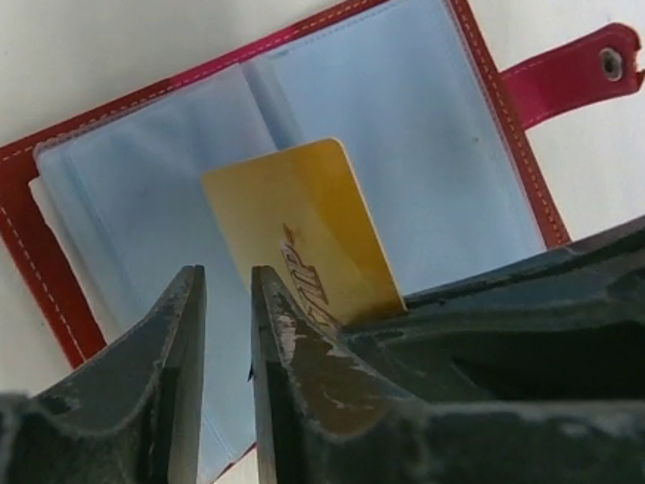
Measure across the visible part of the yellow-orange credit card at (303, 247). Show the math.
True size ≈ 4.2 cm
Opposite edges: (268, 154), (333, 323)
Size in pixels = sqrt((333 - 268)^2 + (323 - 154)^2) = 181 px
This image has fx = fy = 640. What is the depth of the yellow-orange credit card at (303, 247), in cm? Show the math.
Depth = focal length * true size / size in pixels = 640 * 4.2 / 181 = 14.9 cm
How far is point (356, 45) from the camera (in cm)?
19.4
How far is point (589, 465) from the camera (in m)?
0.03
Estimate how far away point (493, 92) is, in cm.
20.4
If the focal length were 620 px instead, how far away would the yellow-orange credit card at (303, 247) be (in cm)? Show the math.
Depth = focal length * true size / size in pixels = 620 * 4.2 / 181 = 14.4 cm
